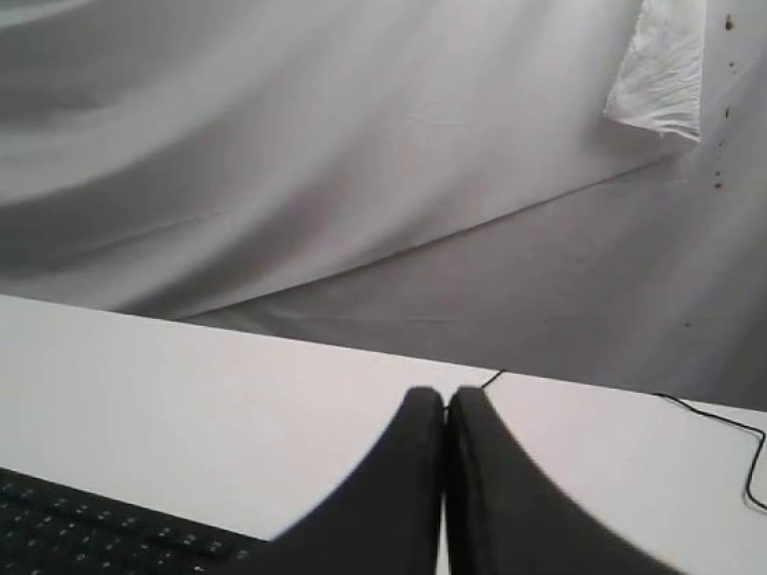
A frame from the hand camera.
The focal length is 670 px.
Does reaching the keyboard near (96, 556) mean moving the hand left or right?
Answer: left
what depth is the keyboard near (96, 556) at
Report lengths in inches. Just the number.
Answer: 16.0
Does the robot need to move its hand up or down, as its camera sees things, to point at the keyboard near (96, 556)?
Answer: down
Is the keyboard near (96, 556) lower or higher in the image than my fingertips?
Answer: lower
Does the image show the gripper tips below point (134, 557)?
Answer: no
